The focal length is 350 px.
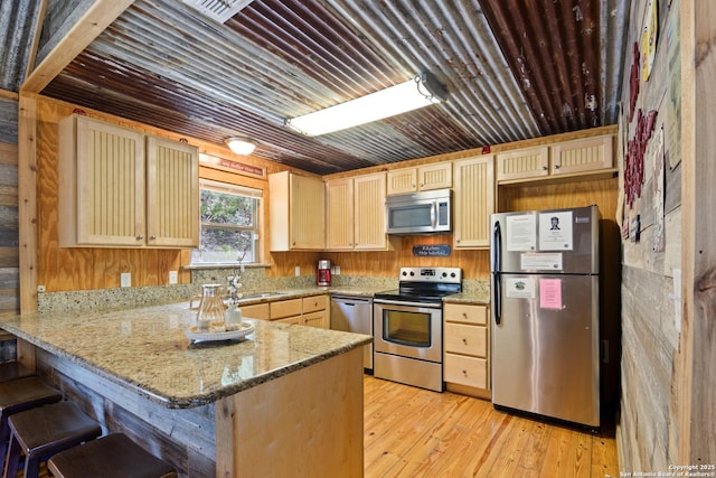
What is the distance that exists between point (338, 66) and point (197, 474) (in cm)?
209

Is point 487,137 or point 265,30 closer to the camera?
point 265,30

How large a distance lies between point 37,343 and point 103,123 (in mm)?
1567

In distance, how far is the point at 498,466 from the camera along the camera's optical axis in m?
2.15

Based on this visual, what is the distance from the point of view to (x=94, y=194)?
239 centimetres

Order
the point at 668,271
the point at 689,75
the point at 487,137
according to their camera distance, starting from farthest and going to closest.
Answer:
the point at 487,137 > the point at 668,271 > the point at 689,75

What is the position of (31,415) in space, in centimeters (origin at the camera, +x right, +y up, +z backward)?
(-145, -78, -154)

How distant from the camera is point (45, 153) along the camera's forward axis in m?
2.43

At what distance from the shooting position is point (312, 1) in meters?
1.56

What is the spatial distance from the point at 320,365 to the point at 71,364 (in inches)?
61.6

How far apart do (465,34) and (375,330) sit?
110 inches

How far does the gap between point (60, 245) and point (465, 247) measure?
337 centimetres

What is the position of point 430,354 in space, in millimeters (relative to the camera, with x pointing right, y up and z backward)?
(691, -1103, -3326)

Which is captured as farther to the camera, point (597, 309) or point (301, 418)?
point (597, 309)

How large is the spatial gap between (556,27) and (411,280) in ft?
9.22

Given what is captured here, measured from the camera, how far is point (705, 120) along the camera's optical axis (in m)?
0.54

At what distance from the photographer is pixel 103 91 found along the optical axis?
7.77ft

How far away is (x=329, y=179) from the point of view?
4.54 m

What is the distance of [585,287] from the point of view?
257 centimetres

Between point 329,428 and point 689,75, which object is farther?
point 329,428

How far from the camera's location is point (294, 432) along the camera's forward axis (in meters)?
1.27

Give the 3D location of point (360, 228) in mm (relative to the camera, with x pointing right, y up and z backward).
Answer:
(34, 122, -4207)

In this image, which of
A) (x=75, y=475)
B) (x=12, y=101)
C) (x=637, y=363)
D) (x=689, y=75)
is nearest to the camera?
(x=689, y=75)
